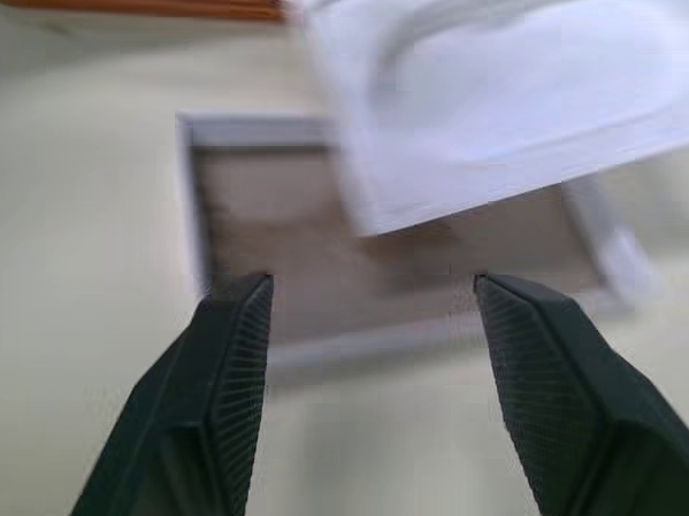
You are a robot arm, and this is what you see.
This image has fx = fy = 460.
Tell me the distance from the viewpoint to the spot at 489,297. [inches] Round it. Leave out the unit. 4
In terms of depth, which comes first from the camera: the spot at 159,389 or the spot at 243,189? spot at 159,389
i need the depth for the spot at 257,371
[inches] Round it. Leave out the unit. 3
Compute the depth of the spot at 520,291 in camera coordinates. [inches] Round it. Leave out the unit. 3
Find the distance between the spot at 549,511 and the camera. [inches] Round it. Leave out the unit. 3
